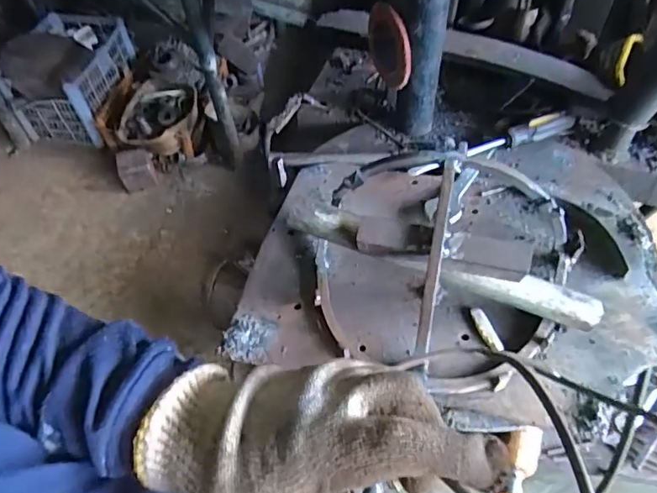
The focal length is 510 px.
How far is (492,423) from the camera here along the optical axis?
0.462 m

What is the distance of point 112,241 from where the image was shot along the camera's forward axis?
1.654 meters

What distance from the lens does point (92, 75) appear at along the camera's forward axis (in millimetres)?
1802

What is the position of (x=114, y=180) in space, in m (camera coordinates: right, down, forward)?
(-0.740, -0.227, 1.777)

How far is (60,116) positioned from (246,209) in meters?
0.755

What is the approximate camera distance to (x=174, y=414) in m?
0.261

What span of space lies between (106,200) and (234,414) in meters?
1.665

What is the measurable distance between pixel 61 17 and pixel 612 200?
2060 mm

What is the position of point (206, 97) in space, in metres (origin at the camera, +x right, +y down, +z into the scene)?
(-0.419, -0.513, 1.765)

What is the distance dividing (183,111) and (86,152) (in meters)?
0.409

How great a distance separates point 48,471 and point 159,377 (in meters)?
0.067

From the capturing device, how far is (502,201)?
23.44 inches

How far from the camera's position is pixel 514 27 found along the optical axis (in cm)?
76.0

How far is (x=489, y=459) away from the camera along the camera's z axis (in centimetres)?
22.4

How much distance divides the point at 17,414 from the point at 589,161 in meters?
0.691

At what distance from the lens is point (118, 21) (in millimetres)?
1951

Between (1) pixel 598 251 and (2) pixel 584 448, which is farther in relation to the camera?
(2) pixel 584 448

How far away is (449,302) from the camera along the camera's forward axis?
51.2 centimetres

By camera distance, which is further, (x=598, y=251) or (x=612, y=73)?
(x=612, y=73)

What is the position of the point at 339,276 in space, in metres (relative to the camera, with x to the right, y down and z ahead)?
(0.011, 0.032, 0.537)

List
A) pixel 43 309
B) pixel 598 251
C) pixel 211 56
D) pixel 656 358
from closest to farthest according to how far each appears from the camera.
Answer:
pixel 43 309, pixel 656 358, pixel 598 251, pixel 211 56

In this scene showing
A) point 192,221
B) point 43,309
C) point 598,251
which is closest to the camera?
point 43,309

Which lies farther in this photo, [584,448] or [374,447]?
[584,448]
